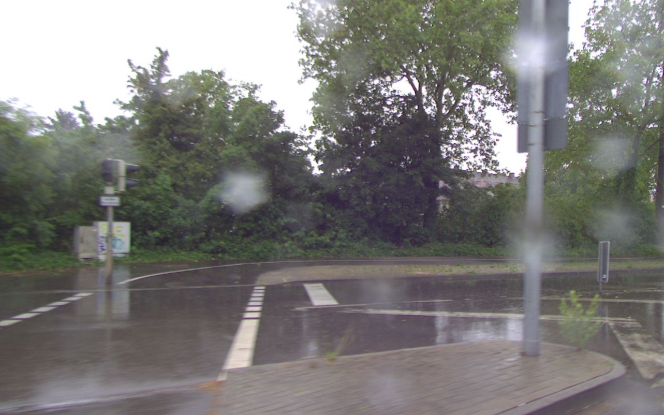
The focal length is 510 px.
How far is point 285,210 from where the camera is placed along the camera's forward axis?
23510mm

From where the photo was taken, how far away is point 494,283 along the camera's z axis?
24.7 metres

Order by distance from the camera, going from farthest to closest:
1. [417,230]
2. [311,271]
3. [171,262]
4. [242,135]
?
[417,230]
[242,135]
[171,262]
[311,271]

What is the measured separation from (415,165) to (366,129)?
9.45 ft

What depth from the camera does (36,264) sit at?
1625cm

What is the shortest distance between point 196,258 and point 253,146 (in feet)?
16.4

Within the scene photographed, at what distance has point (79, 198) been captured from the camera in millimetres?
18918

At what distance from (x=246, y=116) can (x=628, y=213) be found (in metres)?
22.2

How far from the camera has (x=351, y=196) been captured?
75.6 feet

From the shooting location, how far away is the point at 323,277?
14.7m

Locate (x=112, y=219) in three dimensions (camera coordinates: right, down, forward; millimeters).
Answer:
(-7775, 425, 18994)

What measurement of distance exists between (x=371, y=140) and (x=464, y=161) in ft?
15.1

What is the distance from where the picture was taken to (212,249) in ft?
67.9

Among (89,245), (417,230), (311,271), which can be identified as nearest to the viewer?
(311,271)

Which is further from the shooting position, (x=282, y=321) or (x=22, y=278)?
(x=282, y=321)

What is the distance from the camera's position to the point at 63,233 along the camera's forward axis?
18233 millimetres

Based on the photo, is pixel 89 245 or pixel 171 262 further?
pixel 171 262

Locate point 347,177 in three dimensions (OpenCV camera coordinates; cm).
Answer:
(78, -134, 2406)

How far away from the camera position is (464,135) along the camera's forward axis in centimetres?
2463

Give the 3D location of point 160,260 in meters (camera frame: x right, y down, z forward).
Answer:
(-6.25, 1.87, 19.42)

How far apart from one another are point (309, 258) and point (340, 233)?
5.48ft

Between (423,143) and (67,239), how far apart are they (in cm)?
1408

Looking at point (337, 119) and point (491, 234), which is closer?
point (337, 119)
